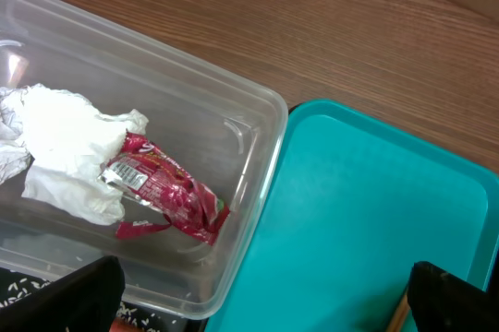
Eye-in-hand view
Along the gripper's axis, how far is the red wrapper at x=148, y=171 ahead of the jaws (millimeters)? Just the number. 153
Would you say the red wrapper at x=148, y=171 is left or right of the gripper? left
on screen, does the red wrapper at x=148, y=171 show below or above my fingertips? above
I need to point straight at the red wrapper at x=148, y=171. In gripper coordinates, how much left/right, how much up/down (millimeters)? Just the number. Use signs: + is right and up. (-99, -42)
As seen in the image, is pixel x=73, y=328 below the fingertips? yes
